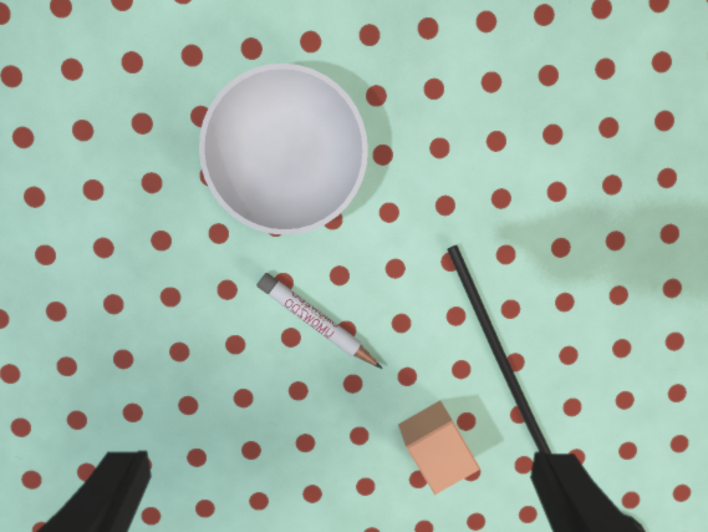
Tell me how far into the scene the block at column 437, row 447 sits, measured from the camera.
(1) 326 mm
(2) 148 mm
(1)
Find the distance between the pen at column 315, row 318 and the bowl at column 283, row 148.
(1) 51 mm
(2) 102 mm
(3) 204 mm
(2)
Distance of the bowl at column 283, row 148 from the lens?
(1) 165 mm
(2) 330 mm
(2)
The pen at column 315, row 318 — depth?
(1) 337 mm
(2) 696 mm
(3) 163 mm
(1)
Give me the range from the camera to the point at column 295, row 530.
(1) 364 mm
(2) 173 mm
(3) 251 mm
(1)
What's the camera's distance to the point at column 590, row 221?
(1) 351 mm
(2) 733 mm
(1)
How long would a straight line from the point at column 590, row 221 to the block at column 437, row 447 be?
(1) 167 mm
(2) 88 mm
(1)
